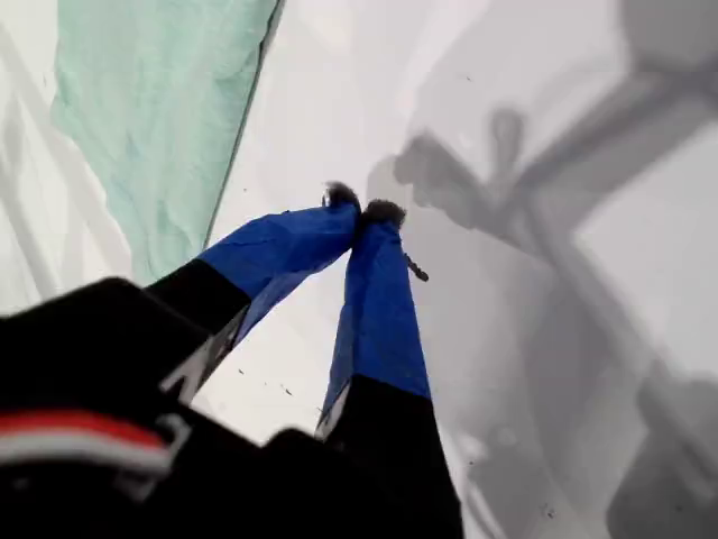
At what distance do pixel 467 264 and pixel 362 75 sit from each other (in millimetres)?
67

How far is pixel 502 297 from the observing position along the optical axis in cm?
16.3

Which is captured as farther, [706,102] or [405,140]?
[405,140]

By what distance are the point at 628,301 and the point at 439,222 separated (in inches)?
2.24

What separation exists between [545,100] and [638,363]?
2.77 inches

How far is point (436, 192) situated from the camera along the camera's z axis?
166mm

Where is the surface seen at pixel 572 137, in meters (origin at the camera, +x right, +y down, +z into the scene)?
(0.053, -0.032, 0.134)

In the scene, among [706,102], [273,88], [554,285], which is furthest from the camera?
[273,88]

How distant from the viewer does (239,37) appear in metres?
0.196

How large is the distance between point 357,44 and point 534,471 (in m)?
0.144

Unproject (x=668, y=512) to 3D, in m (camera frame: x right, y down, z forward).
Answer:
(0.083, 0.065, 0.148)

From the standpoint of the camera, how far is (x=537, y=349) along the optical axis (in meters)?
0.160

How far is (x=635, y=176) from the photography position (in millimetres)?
128

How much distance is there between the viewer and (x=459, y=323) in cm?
17.7

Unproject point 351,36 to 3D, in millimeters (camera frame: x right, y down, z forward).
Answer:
(-1, -72, 170)

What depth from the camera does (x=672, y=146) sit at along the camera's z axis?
12.1 centimetres

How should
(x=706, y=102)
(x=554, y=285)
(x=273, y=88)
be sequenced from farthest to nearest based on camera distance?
(x=273, y=88) > (x=554, y=285) > (x=706, y=102)

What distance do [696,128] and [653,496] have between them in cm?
9.7

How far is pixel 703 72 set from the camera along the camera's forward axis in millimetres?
113

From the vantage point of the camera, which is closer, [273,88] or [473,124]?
[473,124]

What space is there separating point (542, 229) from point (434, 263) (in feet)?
0.127

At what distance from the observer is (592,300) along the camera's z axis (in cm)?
14.4

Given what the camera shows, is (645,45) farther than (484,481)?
No
